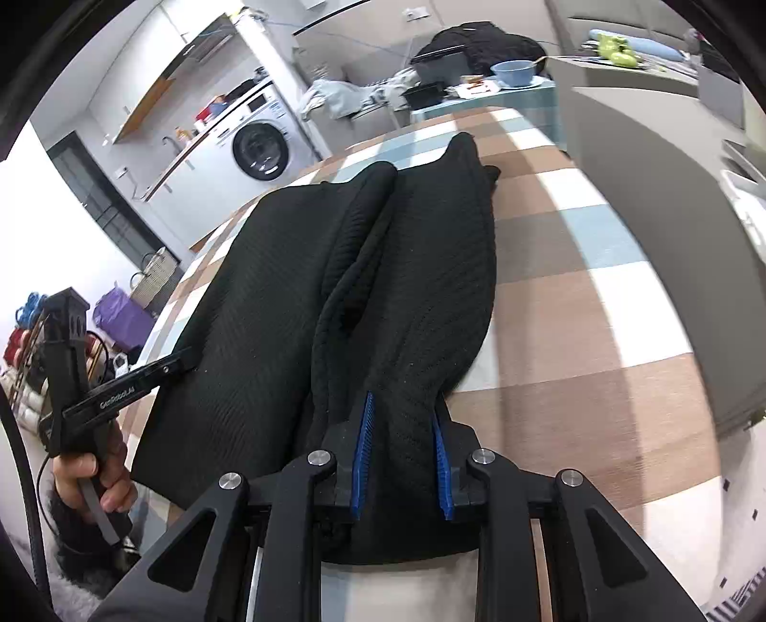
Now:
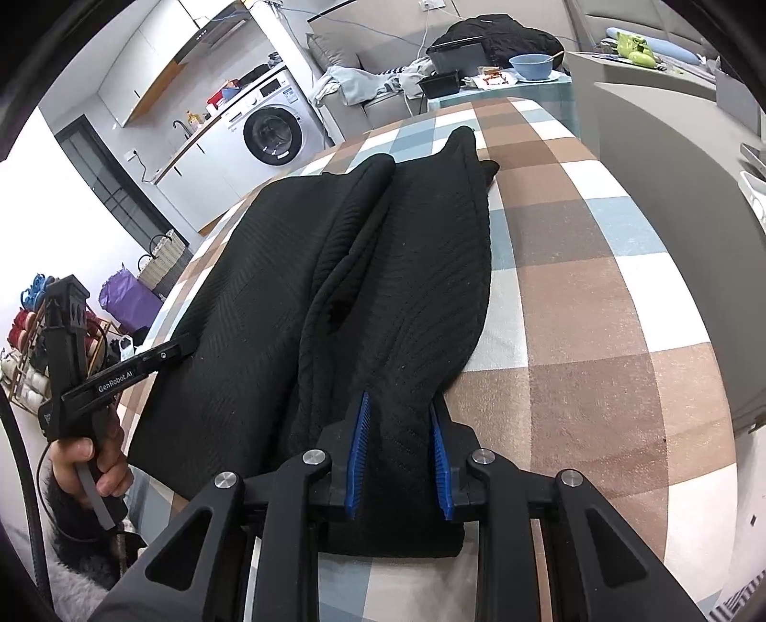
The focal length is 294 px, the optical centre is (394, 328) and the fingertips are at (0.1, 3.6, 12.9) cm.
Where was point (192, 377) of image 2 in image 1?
[196, 390]
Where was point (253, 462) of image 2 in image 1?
[267, 469]
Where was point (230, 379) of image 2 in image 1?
[238, 389]
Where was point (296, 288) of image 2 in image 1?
[304, 296]
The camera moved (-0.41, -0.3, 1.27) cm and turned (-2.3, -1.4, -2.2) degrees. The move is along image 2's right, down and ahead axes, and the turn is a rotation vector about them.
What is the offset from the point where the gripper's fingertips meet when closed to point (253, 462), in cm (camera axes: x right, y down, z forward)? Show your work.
Same point in image 1: (267, 469)
Lens distortion: too large to triangulate
Depth by eye ≈ 14.6 cm
Right of the camera ≈ -8.4 cm
Down from the camera ≈ 7.9 cm
From the fingertips = (right, down, depth) − fingertips = (-8.4, 7.9, 14.6) − (0.1, 3.6, 12.9) = (-8.5, 4.3, 1.7) cm
Would closing now pinch that exact spot? no
